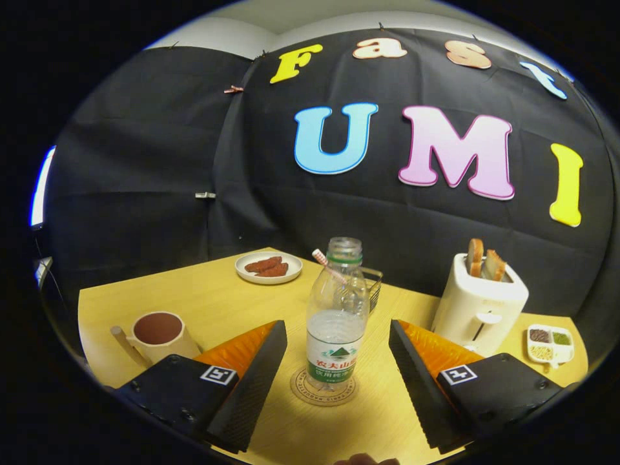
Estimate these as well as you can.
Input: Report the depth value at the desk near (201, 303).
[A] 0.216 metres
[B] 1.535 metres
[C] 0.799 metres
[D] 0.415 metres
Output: D
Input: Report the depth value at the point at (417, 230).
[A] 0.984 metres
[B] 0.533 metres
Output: B
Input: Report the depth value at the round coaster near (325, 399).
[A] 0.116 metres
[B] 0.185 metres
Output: B
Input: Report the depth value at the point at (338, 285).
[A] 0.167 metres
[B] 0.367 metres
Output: A
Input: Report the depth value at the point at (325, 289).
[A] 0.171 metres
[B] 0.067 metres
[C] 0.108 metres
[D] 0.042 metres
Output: A
